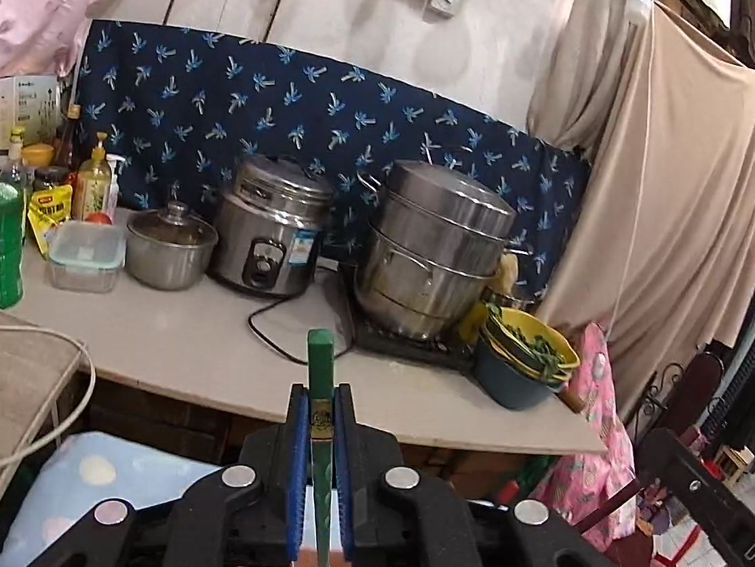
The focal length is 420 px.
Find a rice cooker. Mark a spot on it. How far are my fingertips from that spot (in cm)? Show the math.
Where the fingertips would meet: pixel (320, 394), depth ≈ 13.1 cm
Rice cooker: pixel (272, 218), depth ≈ 78.7 cm
Forward = object depth − fingertip depth = 78.7 − 13.1 = 65.6 cm
Right of the fingertips ≈ -9.3 cm
Down from the fingertips ≈ -16.4 cm
Straight-line distance = √(forward² + right² + down²) = √(65.6² + (-9.3)² + (-16.4)²) = 68.3 cm
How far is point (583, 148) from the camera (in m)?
1.037
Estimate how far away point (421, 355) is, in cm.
82.7
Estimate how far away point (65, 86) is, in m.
0.873
